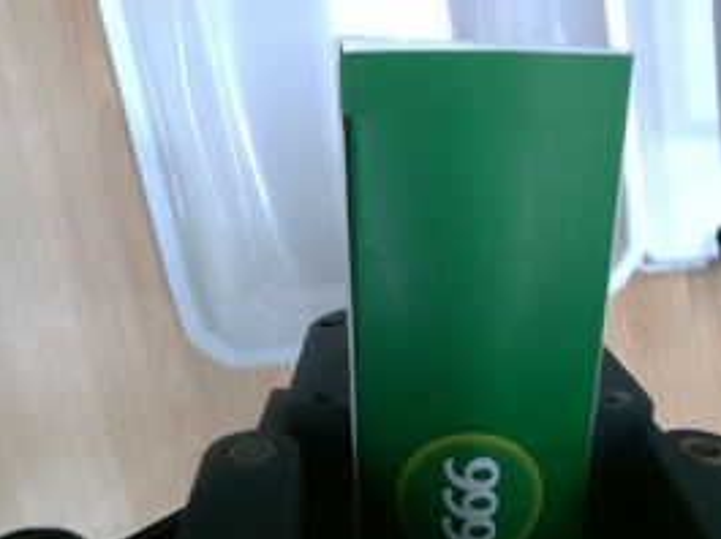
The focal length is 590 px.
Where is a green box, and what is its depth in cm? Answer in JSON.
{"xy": [488, 126], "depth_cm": 6.2}
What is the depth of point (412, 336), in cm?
6.9
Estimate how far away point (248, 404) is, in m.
0.351
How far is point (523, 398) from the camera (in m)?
0.071
